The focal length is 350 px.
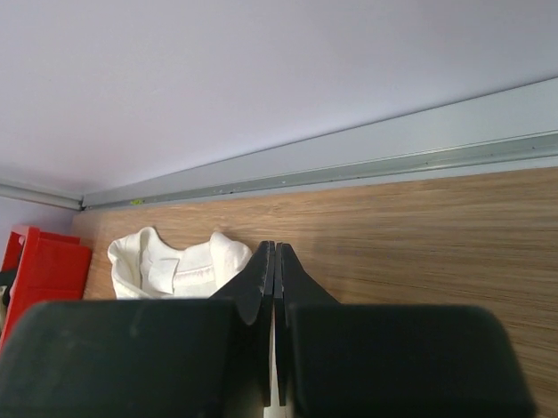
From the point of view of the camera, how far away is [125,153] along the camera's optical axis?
32.3 centimetres

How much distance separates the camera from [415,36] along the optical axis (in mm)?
113

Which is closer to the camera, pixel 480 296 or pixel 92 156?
pixel 480 296

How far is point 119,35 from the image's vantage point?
14.4 cm

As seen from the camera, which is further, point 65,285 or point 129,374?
point 65,285

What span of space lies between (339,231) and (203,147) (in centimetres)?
14.6

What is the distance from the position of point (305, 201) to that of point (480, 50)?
9.9cm

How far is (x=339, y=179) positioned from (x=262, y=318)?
0.399 feet

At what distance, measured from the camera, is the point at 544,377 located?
94 millimetres

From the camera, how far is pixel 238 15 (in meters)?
0.12

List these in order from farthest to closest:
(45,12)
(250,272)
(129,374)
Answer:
1. (45,12)
2. (250,272)
3. (129,374)

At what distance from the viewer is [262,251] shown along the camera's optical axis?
0.13 meters

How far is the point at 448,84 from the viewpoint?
133 mm

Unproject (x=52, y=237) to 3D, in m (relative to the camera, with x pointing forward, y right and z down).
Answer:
(0.483, -0.316, 0.040)

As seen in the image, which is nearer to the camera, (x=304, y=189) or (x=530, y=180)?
(x=530, y=180)

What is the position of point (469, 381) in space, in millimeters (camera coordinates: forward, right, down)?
(30, 17, 15)

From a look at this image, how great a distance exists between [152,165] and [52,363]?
1.113 ft

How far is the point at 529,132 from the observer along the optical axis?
4.53 inches

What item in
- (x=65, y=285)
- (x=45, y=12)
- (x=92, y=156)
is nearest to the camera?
(x=45, y=12)

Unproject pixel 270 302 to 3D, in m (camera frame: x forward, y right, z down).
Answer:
(0.087, -0.002, 0.023)

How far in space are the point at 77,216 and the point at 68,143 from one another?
0.33 meters

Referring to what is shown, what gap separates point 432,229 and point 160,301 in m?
0.11

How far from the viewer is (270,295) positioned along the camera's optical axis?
0.296ft
